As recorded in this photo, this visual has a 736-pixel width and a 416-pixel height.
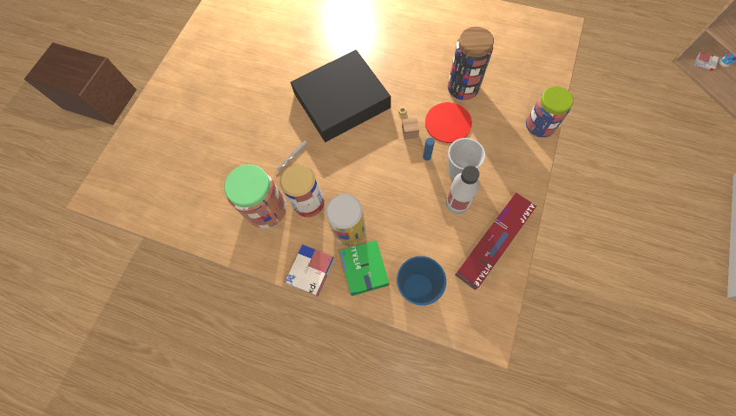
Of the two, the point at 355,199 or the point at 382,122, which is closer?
the point at 355,199

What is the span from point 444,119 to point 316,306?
1058 mm

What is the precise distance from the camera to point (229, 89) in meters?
0.960

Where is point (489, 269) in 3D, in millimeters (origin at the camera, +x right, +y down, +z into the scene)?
(225, 114, 740)

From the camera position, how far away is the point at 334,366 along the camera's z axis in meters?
1.581

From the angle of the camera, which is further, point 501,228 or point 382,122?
point 382,122

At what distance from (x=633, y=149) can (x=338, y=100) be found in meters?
1.628

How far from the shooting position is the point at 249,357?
160.8 cm

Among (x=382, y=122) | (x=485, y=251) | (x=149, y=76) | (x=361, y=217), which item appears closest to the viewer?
(x=361, y=217)

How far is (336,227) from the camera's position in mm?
698

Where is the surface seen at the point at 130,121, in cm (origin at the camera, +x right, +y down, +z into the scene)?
(-56.0, -20.4, 94.0)

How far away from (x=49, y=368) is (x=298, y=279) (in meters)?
1.550

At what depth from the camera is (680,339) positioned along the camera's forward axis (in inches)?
61.33

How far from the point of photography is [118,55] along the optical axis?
2.206m

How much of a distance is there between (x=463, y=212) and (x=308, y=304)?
1.040 meters

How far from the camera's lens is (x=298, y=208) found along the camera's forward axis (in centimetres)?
78.5

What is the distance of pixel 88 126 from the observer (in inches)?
80.56

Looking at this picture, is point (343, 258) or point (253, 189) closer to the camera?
point (253, 189)

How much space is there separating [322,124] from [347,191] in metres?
0.157

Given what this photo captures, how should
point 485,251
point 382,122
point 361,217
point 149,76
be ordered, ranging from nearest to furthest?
point 361,217
point 485,251
point 382,122
point 149,76

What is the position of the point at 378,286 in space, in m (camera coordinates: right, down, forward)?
(0.020, 0.148, 0.752)

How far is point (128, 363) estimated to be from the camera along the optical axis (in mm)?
1621

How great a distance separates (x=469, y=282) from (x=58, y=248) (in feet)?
6.318
